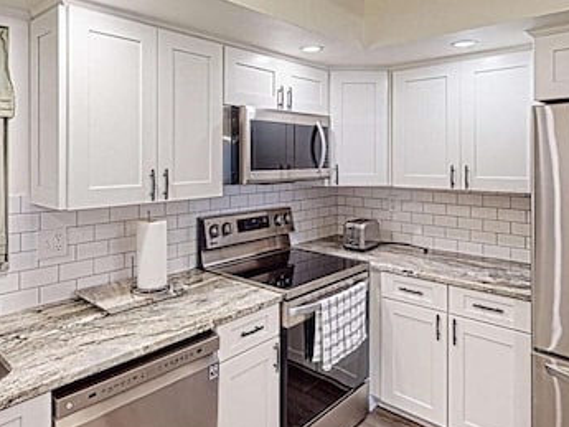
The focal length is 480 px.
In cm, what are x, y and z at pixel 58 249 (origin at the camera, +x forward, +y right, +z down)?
(218, -105, 17)

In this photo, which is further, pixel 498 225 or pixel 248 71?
pixel 498 225

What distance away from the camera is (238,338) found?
2132mm

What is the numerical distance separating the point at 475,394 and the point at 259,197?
5.54 feet

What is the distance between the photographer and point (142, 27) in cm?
208

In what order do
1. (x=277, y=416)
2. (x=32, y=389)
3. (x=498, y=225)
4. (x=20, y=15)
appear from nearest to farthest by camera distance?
1. (x=32, y=389)
2. (x=20, y=15)
3. (x=277, y=416)
4. (x=498, y=225)

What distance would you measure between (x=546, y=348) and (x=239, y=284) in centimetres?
145

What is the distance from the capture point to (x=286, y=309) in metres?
2.37

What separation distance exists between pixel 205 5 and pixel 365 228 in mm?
1912

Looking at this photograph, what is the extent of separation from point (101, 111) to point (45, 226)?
23.7 inches

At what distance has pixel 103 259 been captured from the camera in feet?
7.71

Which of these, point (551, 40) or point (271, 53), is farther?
point (271, 53)

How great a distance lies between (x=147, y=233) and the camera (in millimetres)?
2226

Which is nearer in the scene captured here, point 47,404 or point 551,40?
point 47,404

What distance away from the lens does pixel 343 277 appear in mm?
2739

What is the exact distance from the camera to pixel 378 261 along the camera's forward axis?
3035 mm

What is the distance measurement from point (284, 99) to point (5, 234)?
1656 mm

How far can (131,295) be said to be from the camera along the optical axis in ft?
7.18

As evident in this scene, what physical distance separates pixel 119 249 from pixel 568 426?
2197 mm

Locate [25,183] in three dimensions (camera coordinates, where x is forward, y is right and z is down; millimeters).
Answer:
(2057, -1136, -130)

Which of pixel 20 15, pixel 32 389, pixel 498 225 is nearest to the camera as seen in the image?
pixel 32 389

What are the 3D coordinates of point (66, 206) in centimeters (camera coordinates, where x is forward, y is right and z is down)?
(187, -87, -3)

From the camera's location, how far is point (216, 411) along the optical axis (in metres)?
2.03
